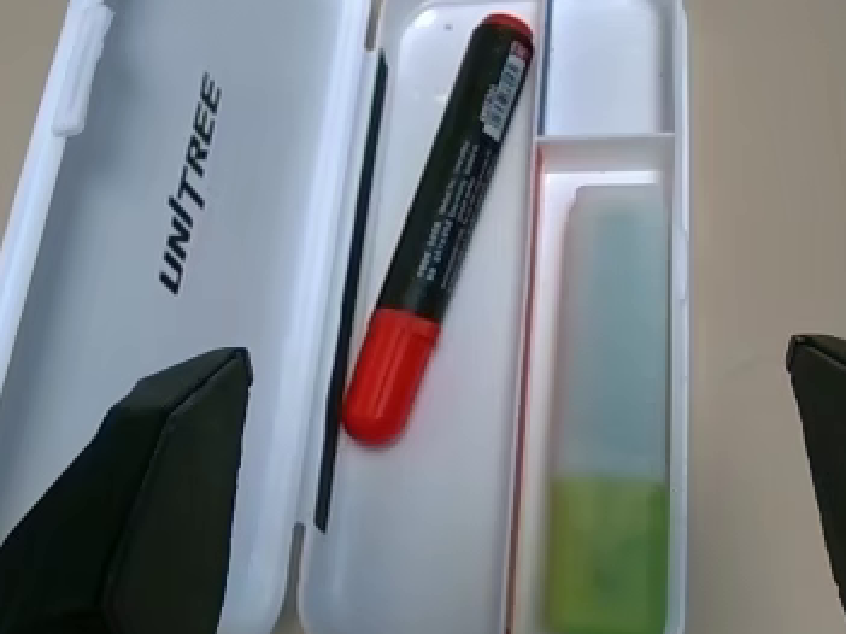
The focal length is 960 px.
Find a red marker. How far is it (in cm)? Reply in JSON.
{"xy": [437, 230], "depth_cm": 24.4}
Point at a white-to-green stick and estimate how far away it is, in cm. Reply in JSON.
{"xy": [608, 411], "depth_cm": 22.7}
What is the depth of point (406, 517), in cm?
22.8
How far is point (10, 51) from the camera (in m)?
0.310
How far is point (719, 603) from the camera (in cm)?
21.2
